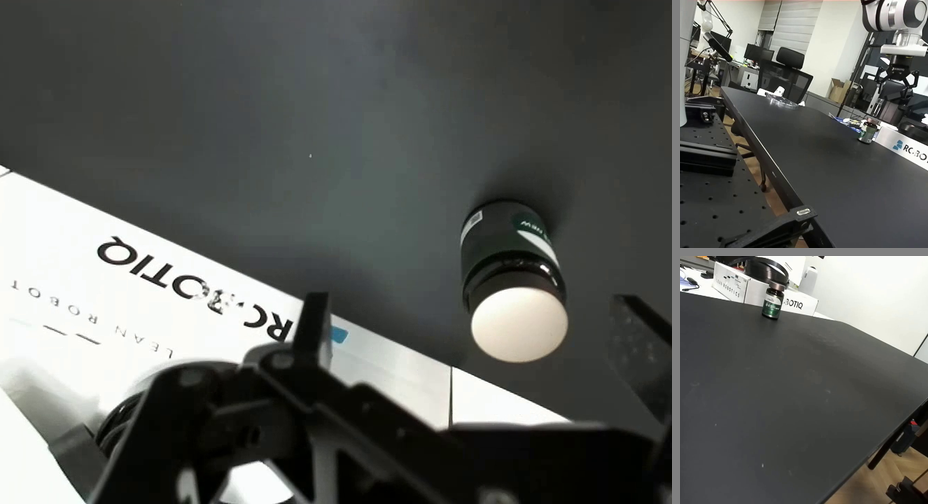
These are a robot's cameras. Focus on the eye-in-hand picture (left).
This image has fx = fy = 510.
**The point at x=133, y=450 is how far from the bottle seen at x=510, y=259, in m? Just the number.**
0.256

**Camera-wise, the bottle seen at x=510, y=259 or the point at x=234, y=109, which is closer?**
bottle seen at x=510, y=259

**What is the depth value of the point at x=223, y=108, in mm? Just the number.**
384

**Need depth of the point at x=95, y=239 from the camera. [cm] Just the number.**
42.4

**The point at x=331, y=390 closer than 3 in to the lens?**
No

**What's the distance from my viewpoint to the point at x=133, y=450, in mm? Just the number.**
89

